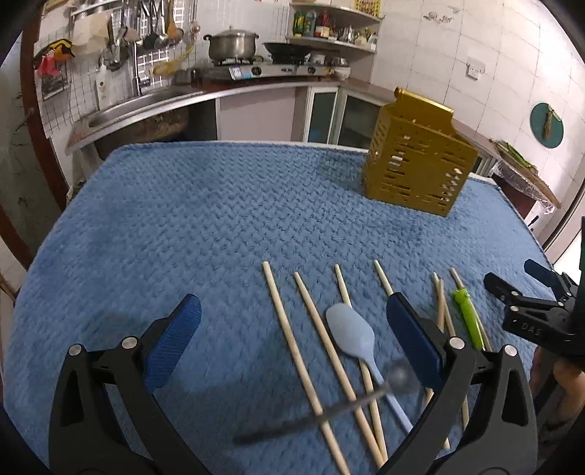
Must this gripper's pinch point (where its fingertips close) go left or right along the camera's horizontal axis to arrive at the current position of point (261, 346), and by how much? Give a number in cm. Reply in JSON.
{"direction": "left", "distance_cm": 2.5}

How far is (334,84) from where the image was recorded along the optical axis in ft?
3.974

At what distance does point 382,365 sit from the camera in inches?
6.28

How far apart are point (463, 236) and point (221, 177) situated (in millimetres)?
396

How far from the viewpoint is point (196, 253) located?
0.225 metres

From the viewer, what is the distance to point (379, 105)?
3.819ft

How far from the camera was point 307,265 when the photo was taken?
0.229 meters

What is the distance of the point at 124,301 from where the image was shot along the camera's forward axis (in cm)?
17.2

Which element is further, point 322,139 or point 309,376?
point 322,139

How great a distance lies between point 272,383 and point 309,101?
1.353m

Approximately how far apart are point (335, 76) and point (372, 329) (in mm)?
1784

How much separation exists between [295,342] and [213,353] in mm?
69

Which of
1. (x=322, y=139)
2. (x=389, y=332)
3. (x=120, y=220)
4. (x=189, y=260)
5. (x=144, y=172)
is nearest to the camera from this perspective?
(x=389, y=332)

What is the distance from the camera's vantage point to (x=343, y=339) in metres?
0.169

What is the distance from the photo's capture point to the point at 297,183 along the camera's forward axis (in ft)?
1.075

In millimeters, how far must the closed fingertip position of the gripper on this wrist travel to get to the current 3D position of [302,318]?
71

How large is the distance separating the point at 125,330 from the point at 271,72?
1174 millimetres

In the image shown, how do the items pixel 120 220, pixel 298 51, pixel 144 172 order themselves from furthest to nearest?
1. pixel 298 51
2. pixel 144 172
3. pixel 120 220

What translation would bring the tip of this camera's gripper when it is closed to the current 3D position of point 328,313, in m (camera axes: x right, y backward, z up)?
(0.033, -0.058, -0.036)

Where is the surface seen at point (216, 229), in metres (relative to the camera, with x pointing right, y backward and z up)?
(-0.087, -0.251, 0.004)

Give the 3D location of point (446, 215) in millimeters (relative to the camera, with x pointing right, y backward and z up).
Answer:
(257, -314, 30)

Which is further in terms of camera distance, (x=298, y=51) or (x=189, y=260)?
(x=298, y=51)

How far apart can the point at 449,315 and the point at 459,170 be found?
0.210 meters

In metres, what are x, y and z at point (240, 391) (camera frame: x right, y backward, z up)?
(-0.039, -0.138, -0.121)

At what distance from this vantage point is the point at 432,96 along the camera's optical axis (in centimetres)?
127.6

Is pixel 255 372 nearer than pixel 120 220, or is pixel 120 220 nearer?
pixel 255 372

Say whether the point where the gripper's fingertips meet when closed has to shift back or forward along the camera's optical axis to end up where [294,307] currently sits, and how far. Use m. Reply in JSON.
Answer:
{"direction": "forward", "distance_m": 0.065}
